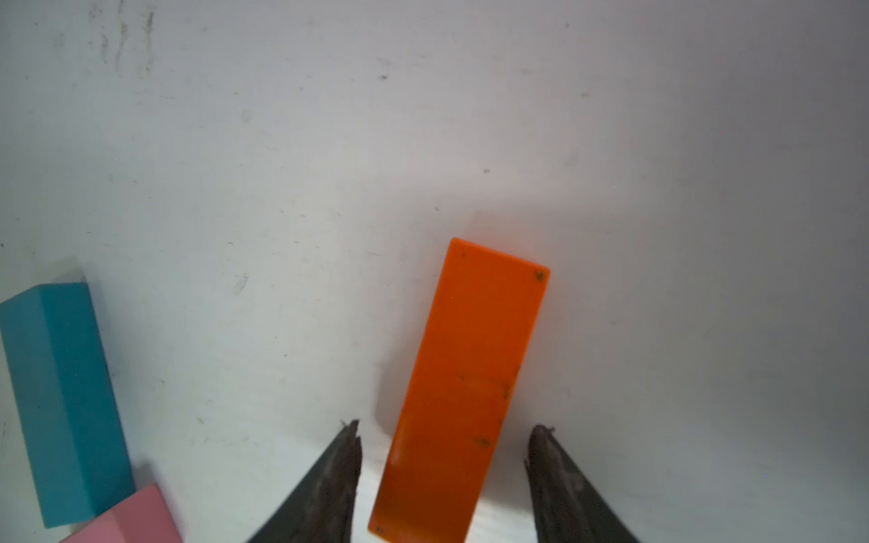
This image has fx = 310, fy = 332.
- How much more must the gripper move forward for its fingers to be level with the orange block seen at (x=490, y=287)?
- 0.4 inches.
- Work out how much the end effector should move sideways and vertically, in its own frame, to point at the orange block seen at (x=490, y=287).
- Right by 0.4 inches and up by 1.9 inches.
